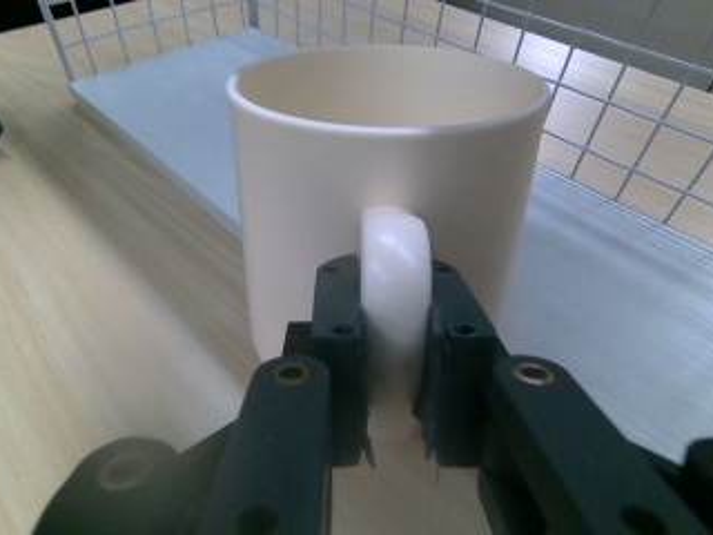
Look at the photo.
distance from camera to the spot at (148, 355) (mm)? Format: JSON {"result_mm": 192}
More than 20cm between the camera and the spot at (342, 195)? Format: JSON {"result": false}
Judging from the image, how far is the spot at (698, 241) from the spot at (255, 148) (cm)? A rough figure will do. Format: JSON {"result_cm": 23}
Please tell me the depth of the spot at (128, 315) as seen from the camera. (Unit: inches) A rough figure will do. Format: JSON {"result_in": 8}
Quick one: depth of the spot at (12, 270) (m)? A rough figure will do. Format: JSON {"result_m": 0.22}
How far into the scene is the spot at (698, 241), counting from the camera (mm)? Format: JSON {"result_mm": 241}
